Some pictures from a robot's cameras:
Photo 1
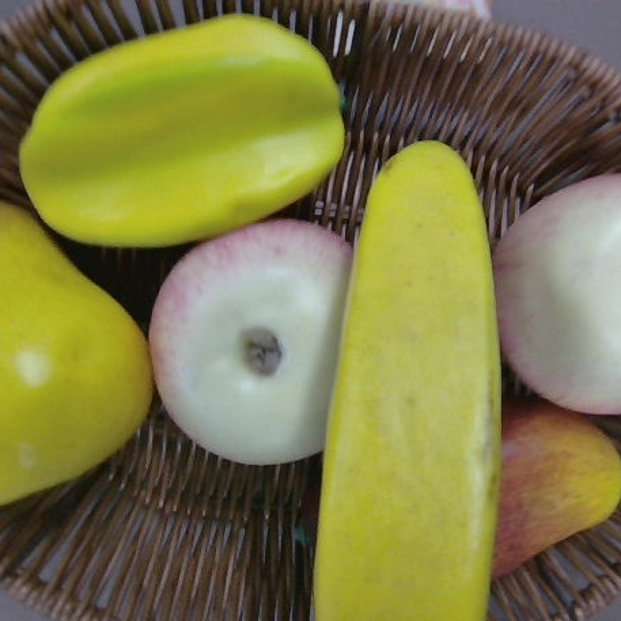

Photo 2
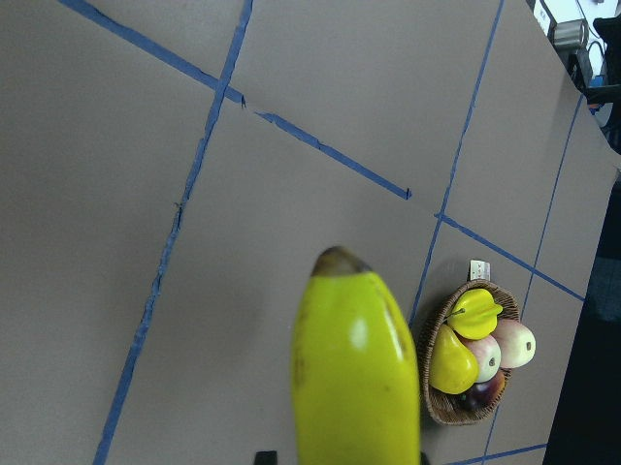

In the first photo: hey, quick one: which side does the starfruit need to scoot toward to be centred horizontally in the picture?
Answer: right
